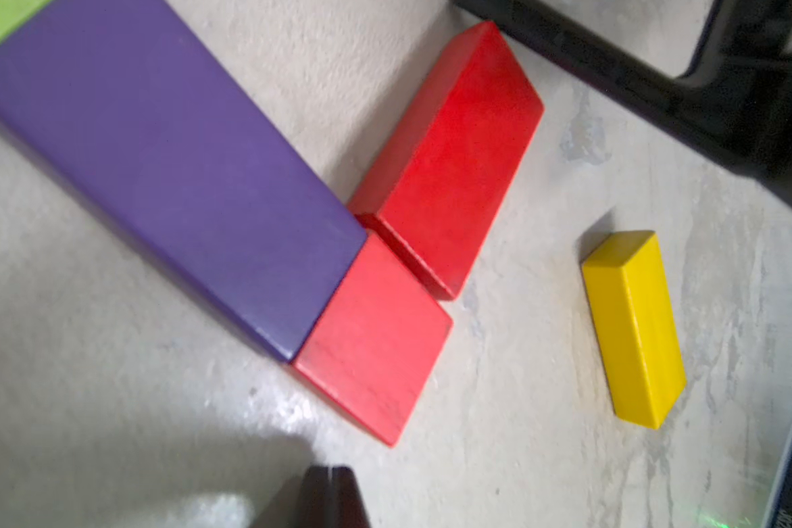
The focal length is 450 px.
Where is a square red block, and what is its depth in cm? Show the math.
Position in the image: (373, 342)
Edge pixels: (340, 408), (417, 281)
Apparent size = √((417 − 340)² + (408 − 281)²) = 149 px
Physical size ≈ 3.0 cm
Distance = focal length × physical size / apparent size = 450 × 3.0 / 149 = 9.1 cm
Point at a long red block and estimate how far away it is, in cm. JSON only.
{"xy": [451, 155], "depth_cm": 10.6}
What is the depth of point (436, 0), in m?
0.122
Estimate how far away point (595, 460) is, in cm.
16.1
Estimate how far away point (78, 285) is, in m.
0.074
